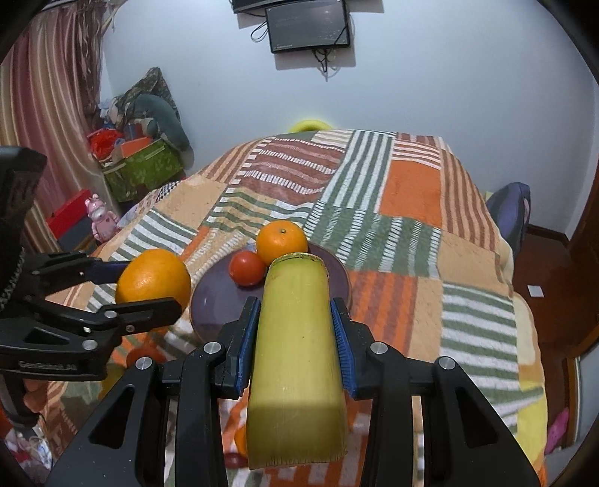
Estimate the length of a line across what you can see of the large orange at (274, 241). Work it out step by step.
True span ~ 6.1 cm
Endpoints: (256, 248), (303, 231)
Apparent span = sqrt((303 - 256)**2 + (248 - 231)**2) = 50 px
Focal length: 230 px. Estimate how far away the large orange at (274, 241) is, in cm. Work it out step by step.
Distance = focal length * true span / apparent span = 230 * 6.1 / 50 = 28.1 cm
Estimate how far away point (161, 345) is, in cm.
22.5
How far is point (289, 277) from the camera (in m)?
0.11
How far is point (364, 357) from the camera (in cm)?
7.4
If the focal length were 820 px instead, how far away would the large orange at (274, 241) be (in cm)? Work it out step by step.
Distance = focal length * true span / apparent span = 820 * 6.1 / 50 = 100.0 cm
